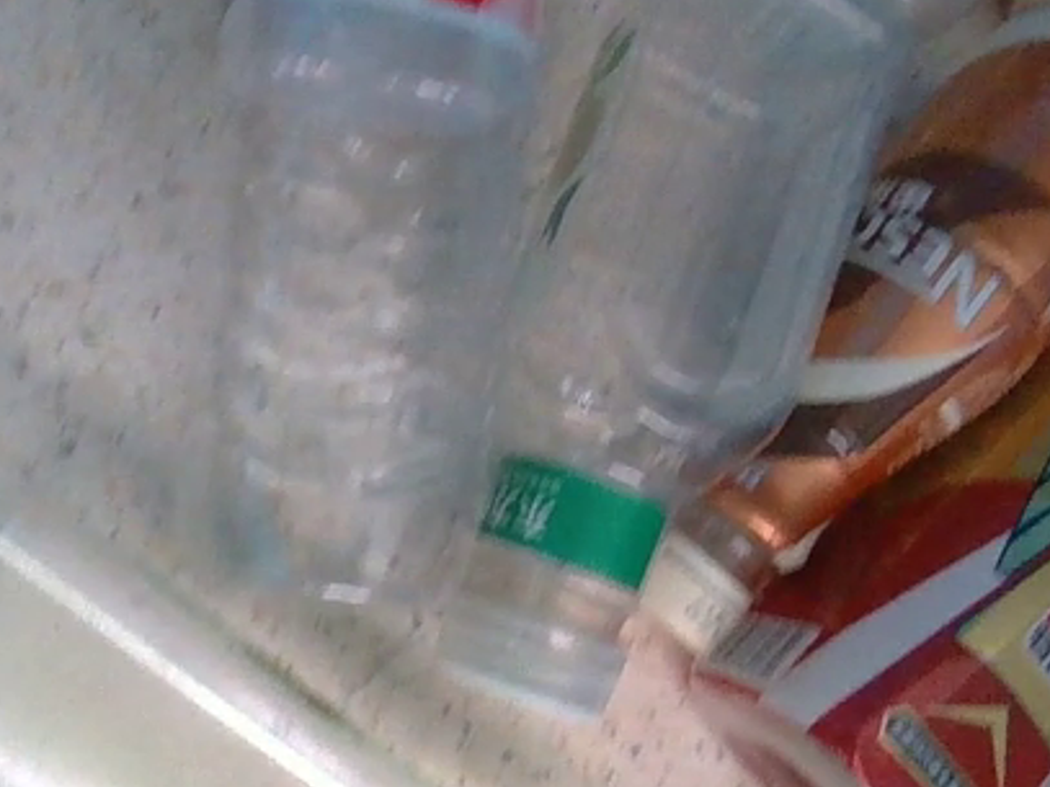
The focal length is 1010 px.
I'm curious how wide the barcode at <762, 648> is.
1.8 cm.
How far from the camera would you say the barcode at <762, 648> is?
22.3 cm.
